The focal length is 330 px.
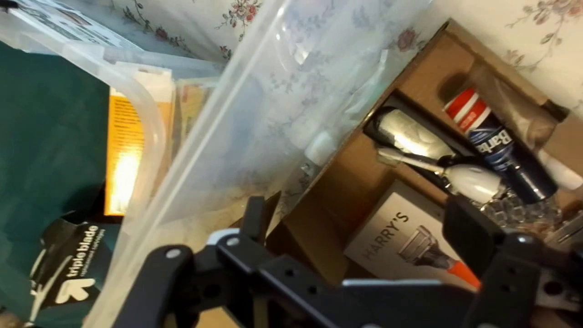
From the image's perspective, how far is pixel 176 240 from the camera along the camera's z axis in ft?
0.936

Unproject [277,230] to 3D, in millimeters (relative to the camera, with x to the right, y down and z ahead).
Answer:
(-19, 73, 380)

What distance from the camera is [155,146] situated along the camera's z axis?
217 mm

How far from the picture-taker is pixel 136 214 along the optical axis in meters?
0.243

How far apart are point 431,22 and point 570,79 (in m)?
0.144

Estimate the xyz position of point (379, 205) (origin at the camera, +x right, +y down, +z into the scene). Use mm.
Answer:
(101, 46, 391)

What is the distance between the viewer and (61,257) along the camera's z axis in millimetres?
304

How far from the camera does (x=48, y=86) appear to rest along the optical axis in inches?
11.03

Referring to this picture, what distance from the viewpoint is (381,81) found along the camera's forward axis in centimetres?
37.8

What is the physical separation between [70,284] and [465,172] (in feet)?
1.318

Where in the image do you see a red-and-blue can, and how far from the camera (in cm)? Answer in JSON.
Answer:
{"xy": [503, 148], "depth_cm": 31.3}

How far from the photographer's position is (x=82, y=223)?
30.1 centimetres

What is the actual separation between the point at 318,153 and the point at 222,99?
0.797 feet

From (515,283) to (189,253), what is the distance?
9.2 centimetres

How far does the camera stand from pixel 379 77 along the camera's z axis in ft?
1.250

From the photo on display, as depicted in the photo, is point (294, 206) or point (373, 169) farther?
point (373, 169)

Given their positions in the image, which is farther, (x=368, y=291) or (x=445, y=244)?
(x=445, y=244)

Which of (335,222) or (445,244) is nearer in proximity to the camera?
(445,244)
